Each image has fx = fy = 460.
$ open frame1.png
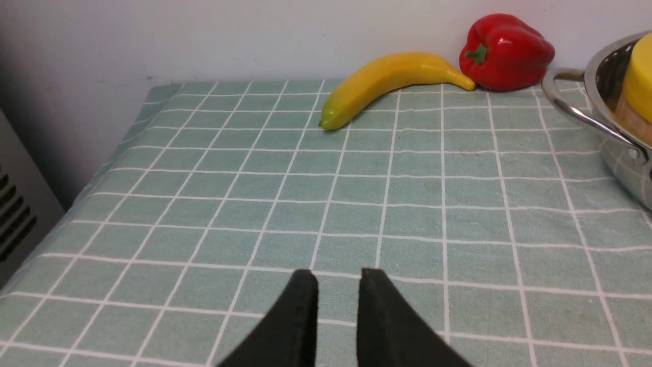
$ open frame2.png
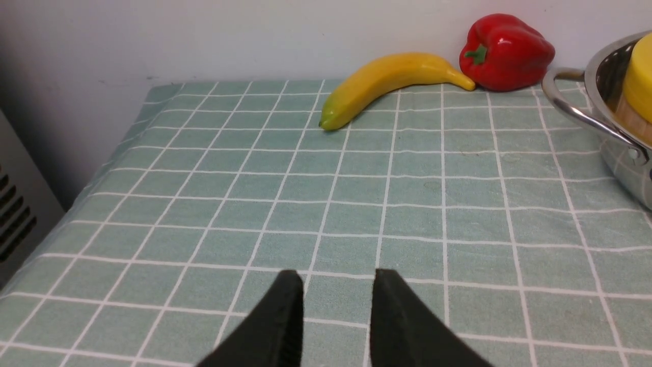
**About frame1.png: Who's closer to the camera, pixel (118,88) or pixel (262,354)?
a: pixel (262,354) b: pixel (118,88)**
a: pixel (262,354)

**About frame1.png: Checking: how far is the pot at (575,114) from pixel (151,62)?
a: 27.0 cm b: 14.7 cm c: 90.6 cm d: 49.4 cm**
d: 49.4 cm

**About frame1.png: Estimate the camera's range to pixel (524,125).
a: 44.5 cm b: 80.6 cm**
a: 44.5 cm

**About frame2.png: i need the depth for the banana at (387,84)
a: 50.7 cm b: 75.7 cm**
a: 50.7 cm

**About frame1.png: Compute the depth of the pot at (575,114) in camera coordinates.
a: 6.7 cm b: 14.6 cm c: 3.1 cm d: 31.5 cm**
d: 31.5 cm

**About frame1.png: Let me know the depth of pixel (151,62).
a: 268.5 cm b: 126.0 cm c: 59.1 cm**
c: 59.1 cm

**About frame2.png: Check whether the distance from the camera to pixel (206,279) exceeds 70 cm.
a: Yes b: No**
b: No

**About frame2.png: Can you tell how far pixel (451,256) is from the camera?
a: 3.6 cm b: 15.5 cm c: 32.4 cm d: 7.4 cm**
c: 32.4 cm

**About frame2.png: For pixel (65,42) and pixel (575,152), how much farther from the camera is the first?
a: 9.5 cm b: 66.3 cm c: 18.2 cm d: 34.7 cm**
c: 18.2 cm

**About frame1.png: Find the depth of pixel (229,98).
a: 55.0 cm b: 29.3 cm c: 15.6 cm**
a: 55.0 cm

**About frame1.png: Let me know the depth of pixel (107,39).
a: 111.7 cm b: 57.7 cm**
b: 57.7 cm

